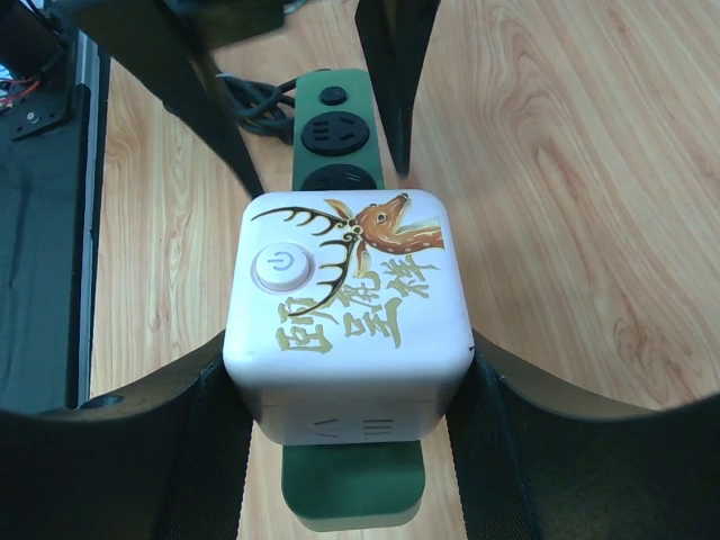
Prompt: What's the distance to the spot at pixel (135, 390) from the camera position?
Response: Roughly 84mm from the viewpoint.

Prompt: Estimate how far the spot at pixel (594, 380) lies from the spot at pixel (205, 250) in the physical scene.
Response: roughly 277mm

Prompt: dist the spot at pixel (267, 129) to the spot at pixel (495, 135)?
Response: Roughly 177mm in a straight line.

